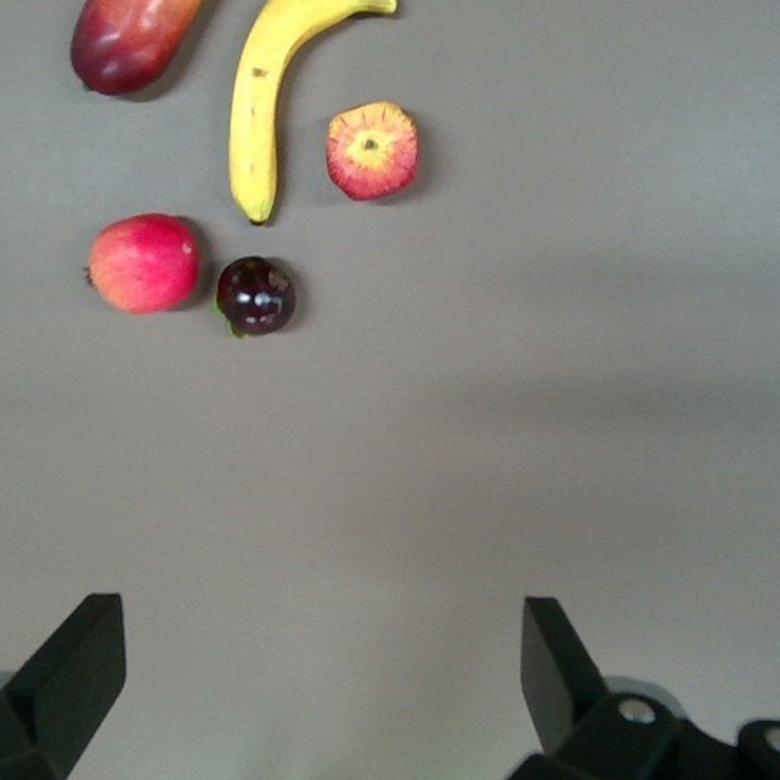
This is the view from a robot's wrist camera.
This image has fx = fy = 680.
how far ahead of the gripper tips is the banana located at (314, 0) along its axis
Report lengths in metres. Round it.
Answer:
I'd say 0.33 metres.
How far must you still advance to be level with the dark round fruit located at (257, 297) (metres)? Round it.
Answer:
0.35 metres forward.
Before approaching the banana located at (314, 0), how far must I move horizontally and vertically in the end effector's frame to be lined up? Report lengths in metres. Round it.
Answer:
The sideways and vertical offset from the gripper's axis to the banana located at (314, 0) is 0.03 metres left and 0.30 metres up.
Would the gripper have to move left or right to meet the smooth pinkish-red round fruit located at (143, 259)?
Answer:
The answer is left.
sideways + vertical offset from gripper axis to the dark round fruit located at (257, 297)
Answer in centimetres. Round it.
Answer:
The gripper should go 7 centimetres left and 9 centimetres up.
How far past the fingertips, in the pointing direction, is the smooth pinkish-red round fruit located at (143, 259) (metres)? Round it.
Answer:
0.33 metres forward.
